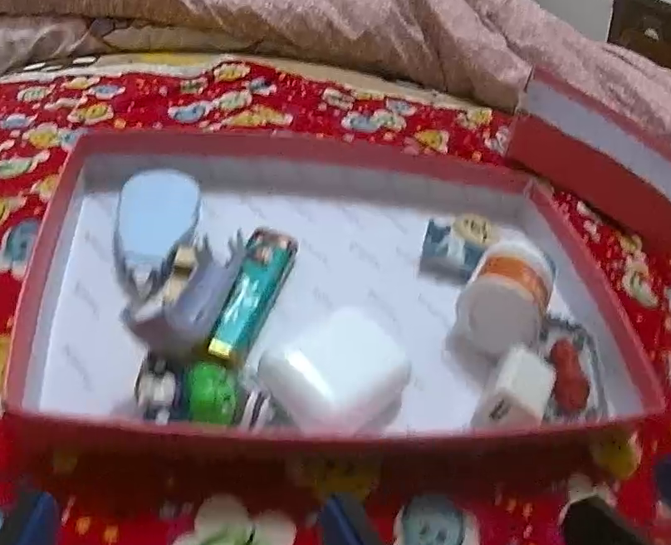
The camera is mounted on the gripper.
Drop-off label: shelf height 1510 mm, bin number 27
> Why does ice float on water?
Ice is less dense than liquid water, so it floats.
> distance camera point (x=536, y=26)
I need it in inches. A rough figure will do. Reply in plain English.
Point (x=536, y=26) lies at roughly 29 inches from the camera.
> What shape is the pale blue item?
A rounded oval
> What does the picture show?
A shallow red-edged box with a white inside holds an assortment of small items, resting on a colourful red patterned cloth.
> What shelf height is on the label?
The label gives a shelf height of 1510 mm.
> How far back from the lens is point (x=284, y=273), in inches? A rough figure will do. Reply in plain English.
The z-distance from the camera to point (x=284, y=273) is 9 inches.
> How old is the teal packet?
Can't tell from a photo
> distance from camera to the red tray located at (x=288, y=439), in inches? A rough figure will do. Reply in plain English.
The red tray located at (x=288, y=439) appears at a camera distance of 6 inches.
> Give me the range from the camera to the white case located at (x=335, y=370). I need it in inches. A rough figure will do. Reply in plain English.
From the viewpoint of this photo, the white case located at (x=335, y=370) is 7 inches away.
